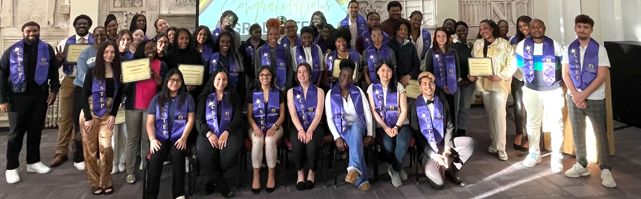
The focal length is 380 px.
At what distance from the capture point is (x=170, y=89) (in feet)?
10.3

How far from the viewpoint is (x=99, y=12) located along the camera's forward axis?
6836 mm

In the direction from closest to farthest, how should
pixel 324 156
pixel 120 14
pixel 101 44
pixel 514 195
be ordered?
1. pixel 514 195
2. pixel 101 44
3. pixel 324 156
4. pixel 120 14

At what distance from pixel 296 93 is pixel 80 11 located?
532cm

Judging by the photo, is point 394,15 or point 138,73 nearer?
point 138,73

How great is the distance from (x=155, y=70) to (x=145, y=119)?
0.45 m

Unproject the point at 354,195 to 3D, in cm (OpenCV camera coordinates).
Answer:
(28, 80, 319)

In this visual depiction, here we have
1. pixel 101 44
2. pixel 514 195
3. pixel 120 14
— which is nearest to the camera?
pixel 514 195

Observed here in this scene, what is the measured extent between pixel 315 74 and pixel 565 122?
2.82m

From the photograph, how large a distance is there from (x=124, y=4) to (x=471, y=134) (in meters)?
6.32

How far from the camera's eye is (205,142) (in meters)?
3.20

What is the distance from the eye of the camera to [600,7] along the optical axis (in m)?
6.64

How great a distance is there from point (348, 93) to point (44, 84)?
116 inches

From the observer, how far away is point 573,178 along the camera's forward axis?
3447 mm

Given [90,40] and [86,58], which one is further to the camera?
[90,40]

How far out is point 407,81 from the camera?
3.93 m

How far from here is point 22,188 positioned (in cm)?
342

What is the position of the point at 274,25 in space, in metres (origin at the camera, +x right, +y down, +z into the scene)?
(-0.53, -0.85, 4.43)

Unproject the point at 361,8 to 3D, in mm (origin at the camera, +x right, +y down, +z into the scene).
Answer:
(781, -1728, 7332)

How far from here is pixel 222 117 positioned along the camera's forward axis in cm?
327

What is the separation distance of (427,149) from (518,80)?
183 centimetres

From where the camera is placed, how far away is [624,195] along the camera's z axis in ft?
9.90

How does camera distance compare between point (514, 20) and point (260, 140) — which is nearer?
point (260, 140)
